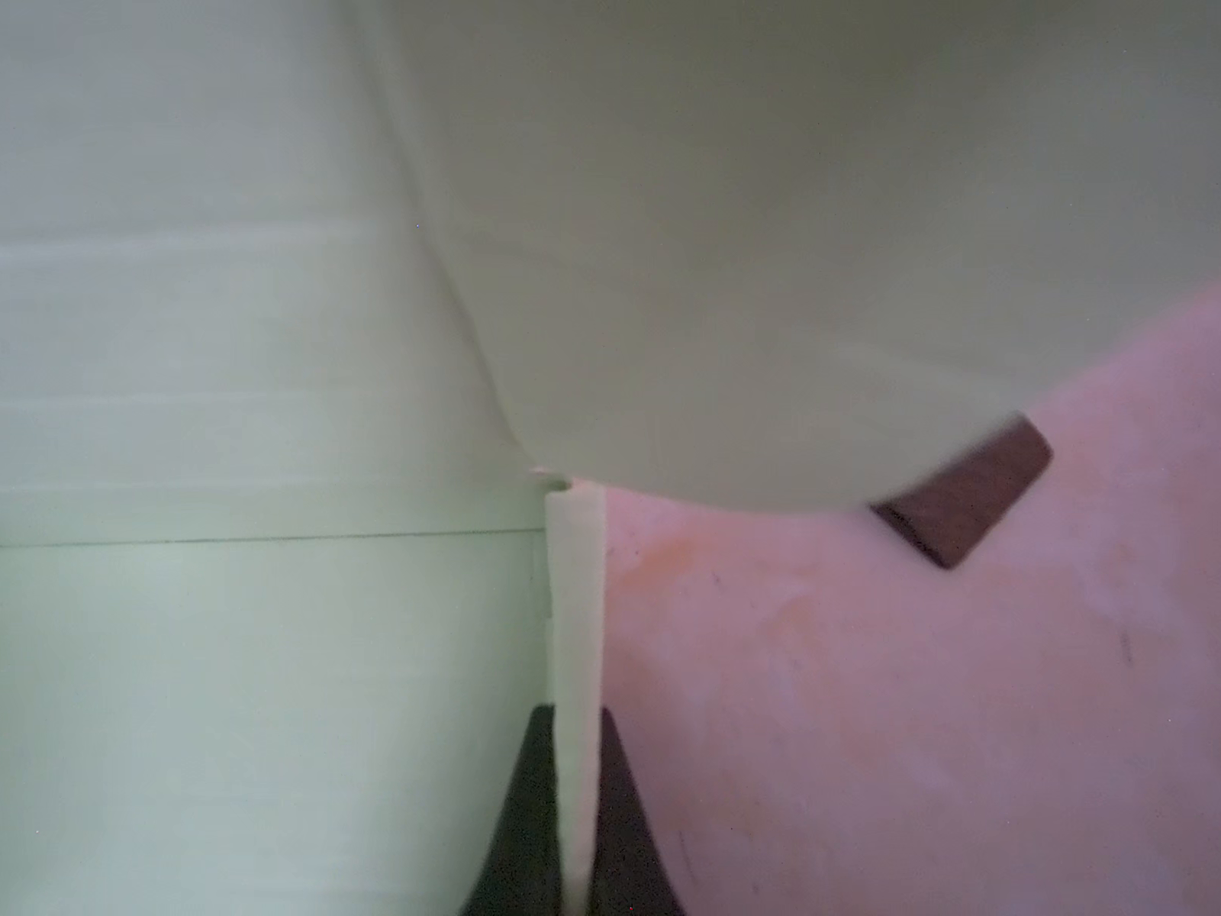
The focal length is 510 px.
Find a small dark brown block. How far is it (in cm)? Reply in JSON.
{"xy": [946, 513], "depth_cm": 9.4}
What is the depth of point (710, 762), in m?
0.097
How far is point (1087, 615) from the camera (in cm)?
8.9
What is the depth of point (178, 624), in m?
0.127
